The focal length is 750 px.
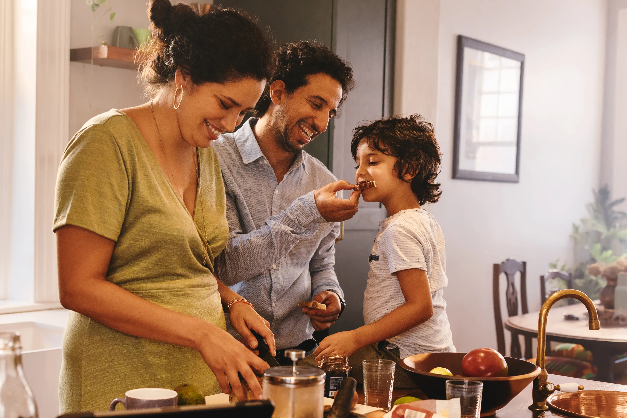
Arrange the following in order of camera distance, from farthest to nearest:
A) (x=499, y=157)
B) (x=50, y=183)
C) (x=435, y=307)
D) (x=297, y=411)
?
(x=499, y=157)
(x=50, y=183)
(x=435, y=307)
(x=297, y=411)

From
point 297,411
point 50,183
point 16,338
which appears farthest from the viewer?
point 50,183

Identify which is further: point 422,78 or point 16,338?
point 422,78

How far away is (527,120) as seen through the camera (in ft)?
18.8

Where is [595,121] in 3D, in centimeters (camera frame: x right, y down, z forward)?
(249, -78, 675)

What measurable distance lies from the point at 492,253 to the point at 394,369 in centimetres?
388

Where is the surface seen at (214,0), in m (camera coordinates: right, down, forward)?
(-0.50, -1.06, 3.81)

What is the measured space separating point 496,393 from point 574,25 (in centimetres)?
545

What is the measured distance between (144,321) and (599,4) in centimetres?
628

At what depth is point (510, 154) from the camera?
548 centimetres

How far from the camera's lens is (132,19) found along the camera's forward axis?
3.39 meters

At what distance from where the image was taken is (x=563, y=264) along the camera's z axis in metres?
6.33

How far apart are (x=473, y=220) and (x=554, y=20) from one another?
6.69 ft

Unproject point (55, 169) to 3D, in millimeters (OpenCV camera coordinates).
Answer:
(-1097, -167, 3135)

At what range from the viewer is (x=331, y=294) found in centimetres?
219

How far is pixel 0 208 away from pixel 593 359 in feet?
10.4

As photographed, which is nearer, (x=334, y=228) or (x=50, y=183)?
(x=334, y=228)

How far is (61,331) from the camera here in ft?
9.33

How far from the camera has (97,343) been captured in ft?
5.01

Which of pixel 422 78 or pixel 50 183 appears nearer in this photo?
pixel 50 183

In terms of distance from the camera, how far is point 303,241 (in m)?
2.24

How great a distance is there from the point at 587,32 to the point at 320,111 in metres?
5.07

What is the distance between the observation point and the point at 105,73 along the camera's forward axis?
10.9 feet
